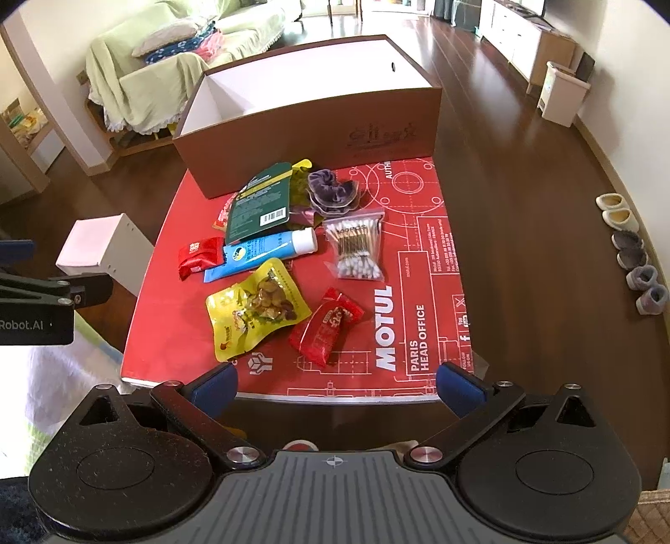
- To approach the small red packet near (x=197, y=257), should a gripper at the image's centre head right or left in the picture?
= left
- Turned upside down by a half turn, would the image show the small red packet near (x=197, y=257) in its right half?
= yes
